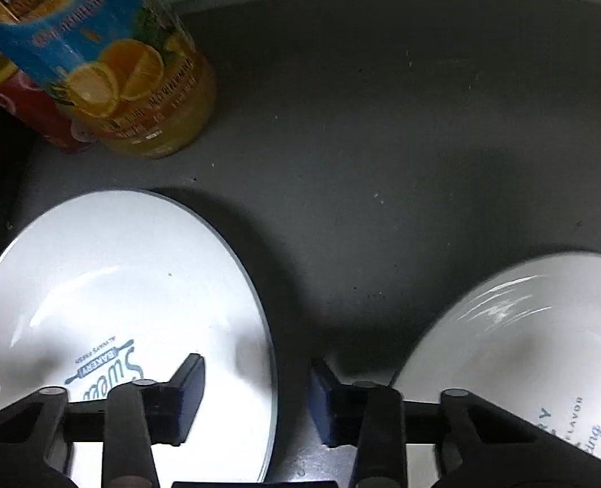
line length the spot at pixel (160,289) to the orange juice bottle at (108,37)	12.6 cm
est. distance the spot at pixel (45,247) to the spot at pixel (324,268)	15.7 cm
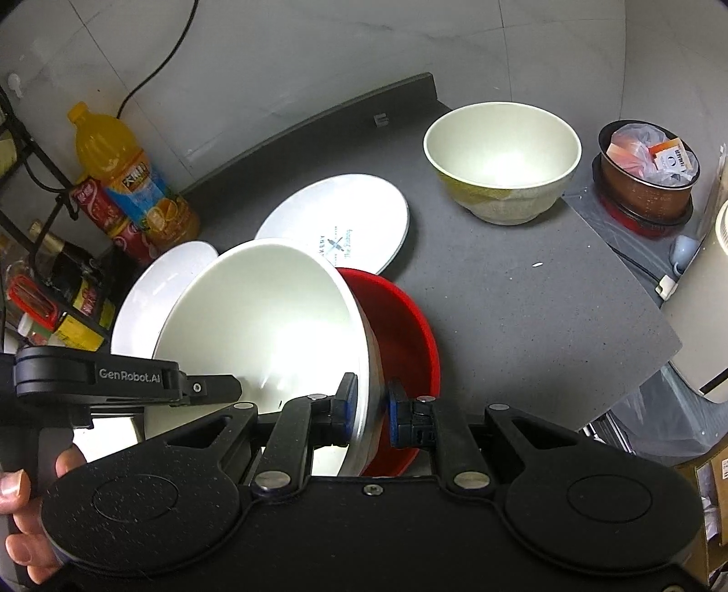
line length the spot at pixel (118,263) to the spot at pixel (218,390)	45.9 cm
est. distance the spot at pixel (264,305) to the white bowl at (264,318)	0.9 cm
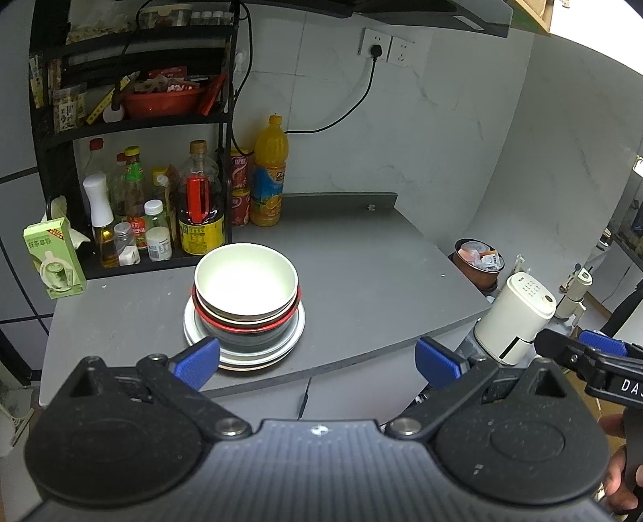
line length the grey tabletop at (361,281) to the spot at pixel (483,81)	87.6 cm
est. distance the cream bowl at (246,281) to the red-rimmed bowl at (241,325)	11.3 cm
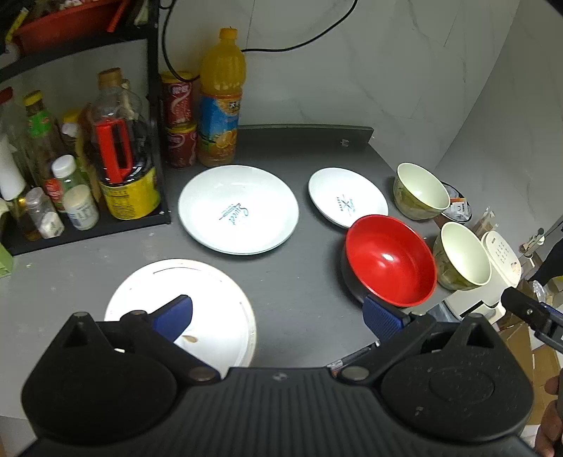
line length the table at (299,277) to the spot at pixel (340,17)	53.6 cm
est. distance the spot at pixel (189,51) to the spot at pixel (108,85)	20.8 cm
